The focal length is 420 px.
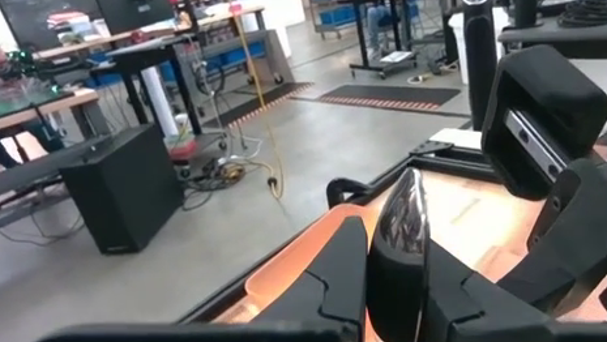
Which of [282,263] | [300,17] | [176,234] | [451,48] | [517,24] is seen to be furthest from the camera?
[300,17]

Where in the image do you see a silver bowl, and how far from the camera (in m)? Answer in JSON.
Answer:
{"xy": [404, 243], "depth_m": 0.081}

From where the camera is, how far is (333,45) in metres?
6.033

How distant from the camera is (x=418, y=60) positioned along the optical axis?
4717 millimetres

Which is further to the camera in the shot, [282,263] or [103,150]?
[103,150]

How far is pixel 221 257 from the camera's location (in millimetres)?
2203

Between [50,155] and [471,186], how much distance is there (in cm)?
241.2

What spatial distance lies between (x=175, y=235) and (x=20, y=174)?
2.848 feet

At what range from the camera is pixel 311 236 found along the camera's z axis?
53.2 centimetres

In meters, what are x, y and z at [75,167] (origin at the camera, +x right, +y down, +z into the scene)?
(-1.147, -0.018, 2.225)

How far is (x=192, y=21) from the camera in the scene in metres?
3.153

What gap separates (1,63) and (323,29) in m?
4.052

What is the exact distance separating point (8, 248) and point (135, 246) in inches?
41.98

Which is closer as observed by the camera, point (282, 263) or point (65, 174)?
point (282, 263)

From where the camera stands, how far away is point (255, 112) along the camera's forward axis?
4.404 metres

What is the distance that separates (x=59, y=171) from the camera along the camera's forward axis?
2.272m

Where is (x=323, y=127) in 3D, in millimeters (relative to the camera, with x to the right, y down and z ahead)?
(175, -375, 3620)

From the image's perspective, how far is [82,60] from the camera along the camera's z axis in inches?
114.73
